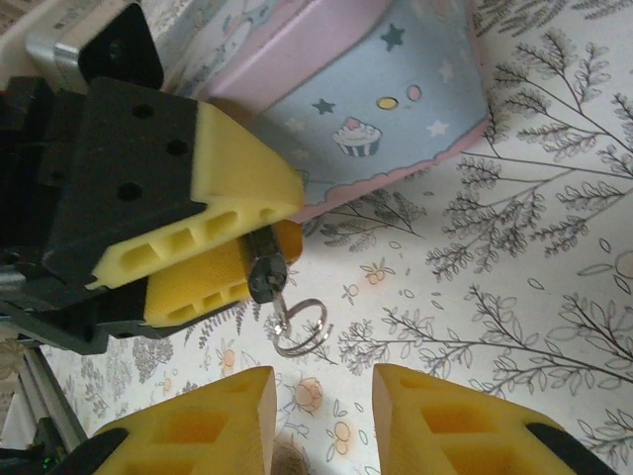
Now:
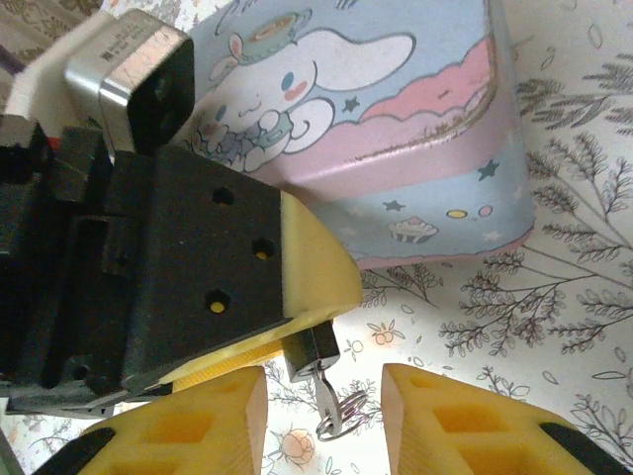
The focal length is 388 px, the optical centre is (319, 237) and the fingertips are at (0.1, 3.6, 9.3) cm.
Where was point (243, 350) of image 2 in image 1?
[184, 255]
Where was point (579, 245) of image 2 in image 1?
[554, 144]
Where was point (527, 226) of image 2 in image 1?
[476, 114]
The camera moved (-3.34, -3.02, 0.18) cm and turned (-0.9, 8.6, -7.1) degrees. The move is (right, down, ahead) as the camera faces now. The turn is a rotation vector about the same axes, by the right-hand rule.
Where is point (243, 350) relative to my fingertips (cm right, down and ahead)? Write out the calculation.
Match in image 1: (184, 255)
Lens distortion: small
With the camera's turn undone = (184, 255) rotated by (0.9, -8.6, 7.1) degrees = (114, 228)
Parallax in x = 114 - 243 = -129 px
Pixels from centre = 114 - 319 = -205 px
Depth = (focal length * move right - pixels from centre * move ahead) / parallax = (388 * (-3.34) - (-205) * 0.18) / (-129) = (-1295.92 - (-36.9)) / (-129) = -1259.02 / (-129) = 9.8 cm
Right of the camera = (x - centre x) * depth / focal length = (243 - 319) * 9.8 / 388 = -1.9 cm
Down from the camera = (y - centre y) * depth / focal length = (350 - 237) * 9.8 / 388 = 2.9 cm
From the fingertips = (right, down, depth) - fingertips = (-1.9, 2.9, 9.8) - (0.1, 3.6, 9.3) = (-2.0, -0.7, 0.5) cm
Between the fingers? maybe
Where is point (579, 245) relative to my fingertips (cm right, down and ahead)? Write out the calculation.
Match in image 1: (554, 144)
Lens distortion: small
With the camera's turn undone = (554, 144) rotated by (0.9, -8.6, 7.1) degrees = (490, 169)
Parallax in x = 490 - 579 = -89 px
Pixels from centre = 490 - 319 = 171 px
Depth = (focal length * move right - pixels from centre * move ahead) / parallax = (388 * (-3.34) - 171 * 0.18) / (-89) = (-1295.92 - 30.78) / (-89) = -1326.7 / (-89) = 14.9 cm
Right of the camera = (x - centre x) * depth / focal length = (579 - 319) * 14.9 / 388 = 10.0 cm
Down from the camera = (y - centre y) * depth / focal length = (245 - 237) * 14.9 / 388 = 0.3 cm
From the fingertips = (right, down, depth) - fingertips = (10.0, 0.3, 14.9) - (0.1, 3.6, 9.3) = (9.9, -3.3, 5.6) cm
Between the fingers? no
